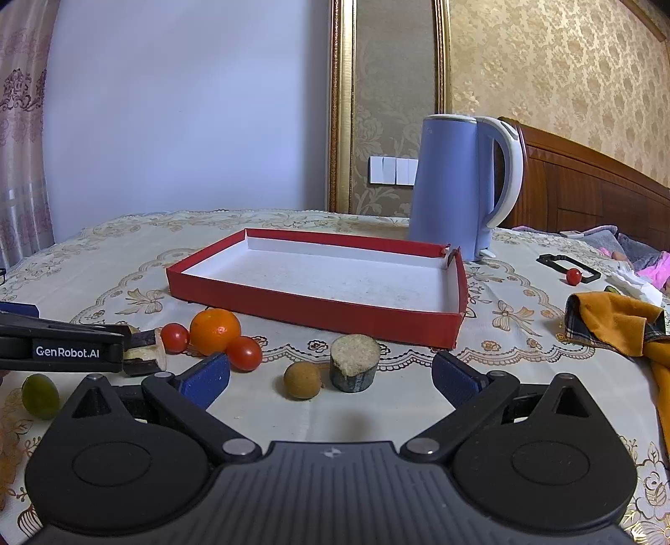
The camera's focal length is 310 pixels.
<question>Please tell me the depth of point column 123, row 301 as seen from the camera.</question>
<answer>Depth: 31.5 centimeters.</answer>
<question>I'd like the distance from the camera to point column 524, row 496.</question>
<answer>3.7 centimeters or so.</answer>
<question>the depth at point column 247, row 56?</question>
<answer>84.7 centimeters.</answer>
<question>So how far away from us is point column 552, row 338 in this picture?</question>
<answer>About 26.3 centimeters.</answer>
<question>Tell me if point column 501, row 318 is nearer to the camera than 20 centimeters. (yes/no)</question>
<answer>No.</answer>
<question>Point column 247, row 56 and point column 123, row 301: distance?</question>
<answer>roughly 95.7 centimeters</answer>
